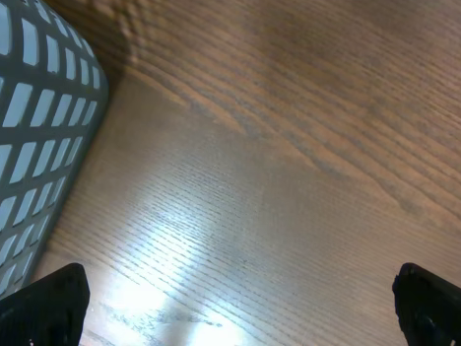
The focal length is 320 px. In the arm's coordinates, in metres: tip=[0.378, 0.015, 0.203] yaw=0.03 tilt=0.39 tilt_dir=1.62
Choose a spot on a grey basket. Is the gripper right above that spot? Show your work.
Grey basket: at (15, 86)
Spot straight below the gripper: (239, 189)
Offset right in the image ≈ -0.108 m
Offset up in the image ≈ 0.069 m
Image right, in the arm's axes = (cos(yaw), sin(yaw)) = (cos(0.03), sin(0.03)) = (1.000, 0.030)
Image up, in the arm's axes = (-sin(yaw), cos(yaw)) = (-0.030, 1.000)
Move = offset right × image right + offset up × image up = -0.108 × (1.000, 0.030) + 0.069 × (-0.030, 1.000) = (-0.110, 0.066) m
New position = tip + move = (0.378, 0.015) + (-0.110, 0.066) = (0.268, 0.081) m
Length of the move = √((-0.110)² + 0.066²) = 0.128 m
Lined up (within 0.02 m)? 0.128 ≥ 0.02, so no
